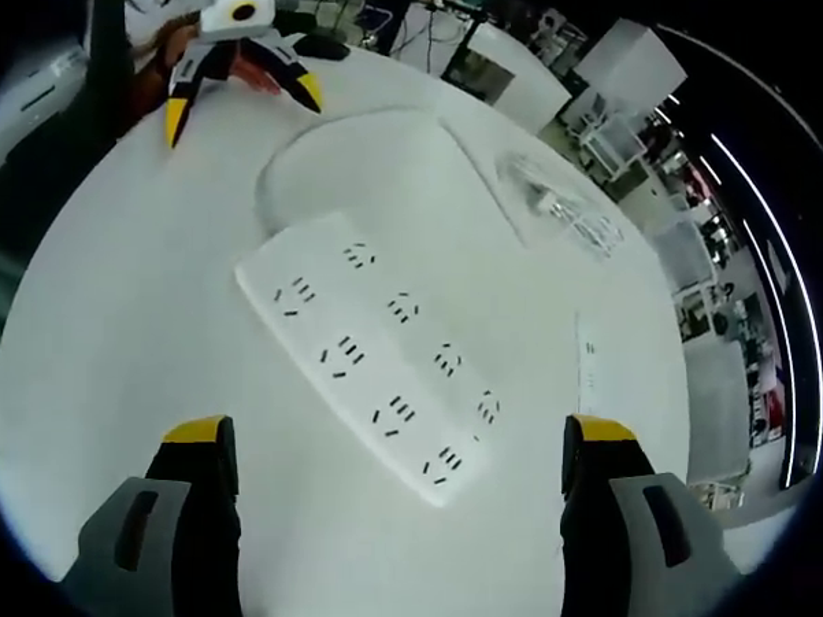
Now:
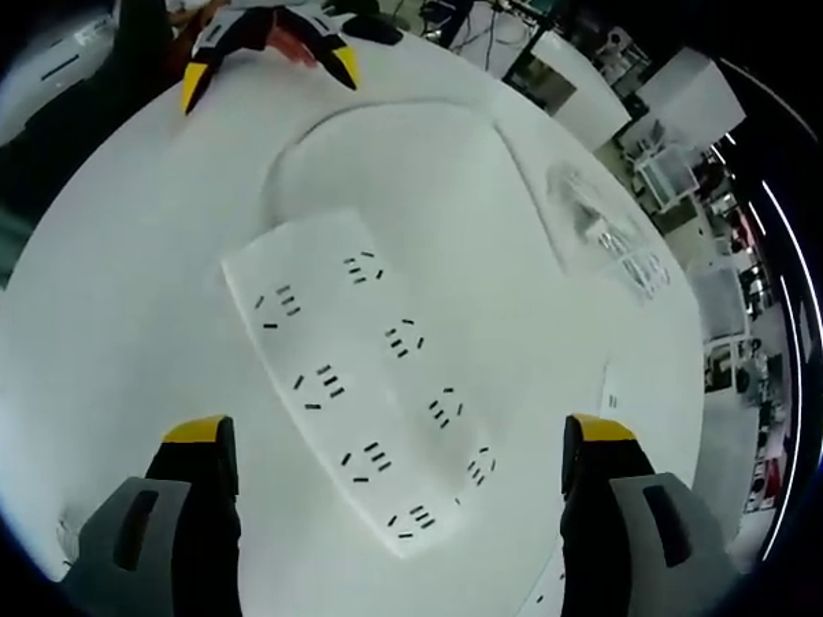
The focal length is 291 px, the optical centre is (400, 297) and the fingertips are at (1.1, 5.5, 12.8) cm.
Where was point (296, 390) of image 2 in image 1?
[323, 362]
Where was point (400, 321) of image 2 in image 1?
[397, 294]
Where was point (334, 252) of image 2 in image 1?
[333, 246]
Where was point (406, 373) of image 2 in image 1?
[410, 335]
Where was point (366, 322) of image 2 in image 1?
[369, 298]
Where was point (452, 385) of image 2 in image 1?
[449, 341]
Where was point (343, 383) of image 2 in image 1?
[362, 350]
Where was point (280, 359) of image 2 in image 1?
[303, 340]
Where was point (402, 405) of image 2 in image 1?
[412, 361]
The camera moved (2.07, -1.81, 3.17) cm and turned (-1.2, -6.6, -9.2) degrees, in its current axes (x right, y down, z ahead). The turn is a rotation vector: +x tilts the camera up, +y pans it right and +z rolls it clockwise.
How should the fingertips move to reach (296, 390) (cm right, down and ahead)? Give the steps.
In image 1: (323, 362)
Lens distortion: too large to triangulate
Estimated depth ≈ 13.4 cm
Right of the camera ≈ -5.2 cm
Down from the camera ≈ 4.6 cm
Offset = (right, down, depth) − fingertips = (-5.2, 4.6, 13.4) − (1.1, 5.5, 12.8) = (-6.3, -0.9, 0.6) cm
Would the fingertips close on that exact spot? no
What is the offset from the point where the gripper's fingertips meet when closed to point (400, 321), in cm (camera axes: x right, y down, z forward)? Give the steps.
In image 1: (397, 294)
Lens distortion: small
Corrected for the turn = (397, 294) rotated by (1.2, 6.6, 9.2) degrees = (432, 290)
Parallax in x = 432 − 400 = 32 px
Pixels from centre = 432 − 400 = 32 px
Depth = (focal length × move right − pixels from centre × move ahead) / parallax = (291 × 2.07 − 32 × 3.17) / 32 = (602.37 − 101.44) / 32 = 500.93 / 32 = 15.7 cm
Right of the camera = (x − centre x) × depth / focal length = (400 − 400) × 15.7 / 291 = 0.0 cm
Down from the camera = (y − centre y) × depth / focal length = (321 − 297) × 15.7 / 291 = 1.3 cm
Offset = (right, down, depth) − fingertips = (0.0, 1.3, 15.7) − (1.1, 5.5, 12.8) = (-1.1, -4.2, 2.9) cm
Would the fingertips close on that exact spot? no
